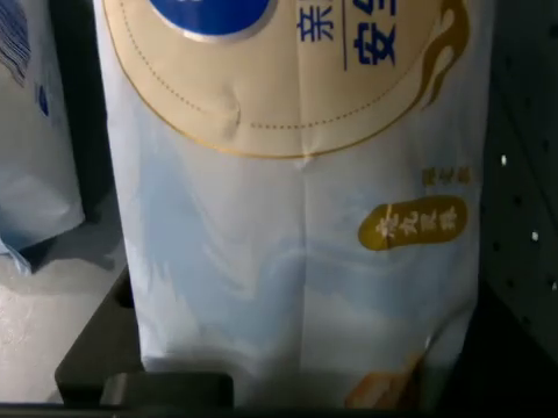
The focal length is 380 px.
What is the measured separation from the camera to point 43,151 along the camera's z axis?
0.415 ft

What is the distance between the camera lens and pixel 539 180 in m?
0.209

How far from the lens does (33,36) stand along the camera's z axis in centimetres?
12.3

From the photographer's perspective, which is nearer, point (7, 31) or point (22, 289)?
point (7, 31)

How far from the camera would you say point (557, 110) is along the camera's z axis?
0.191 meters

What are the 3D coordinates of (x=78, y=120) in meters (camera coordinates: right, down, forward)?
(-0.103, -0.045, 0.190)

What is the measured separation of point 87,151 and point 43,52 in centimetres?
6.4

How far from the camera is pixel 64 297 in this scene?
172 mm

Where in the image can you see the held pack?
[301,199]

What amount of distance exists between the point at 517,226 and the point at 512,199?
16 millimetres

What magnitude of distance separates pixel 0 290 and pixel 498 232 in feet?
0.879

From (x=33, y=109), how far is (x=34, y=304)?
0.097 m

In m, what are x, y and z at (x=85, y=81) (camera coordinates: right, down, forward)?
(-0.100, -0.066, 0.193)

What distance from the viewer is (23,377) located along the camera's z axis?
16.1 centimetres

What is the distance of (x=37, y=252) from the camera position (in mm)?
172

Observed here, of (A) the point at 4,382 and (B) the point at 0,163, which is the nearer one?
(B) the point at 0,163

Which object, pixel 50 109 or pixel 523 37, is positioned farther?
pixel 523 37

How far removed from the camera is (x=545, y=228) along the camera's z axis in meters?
0.212
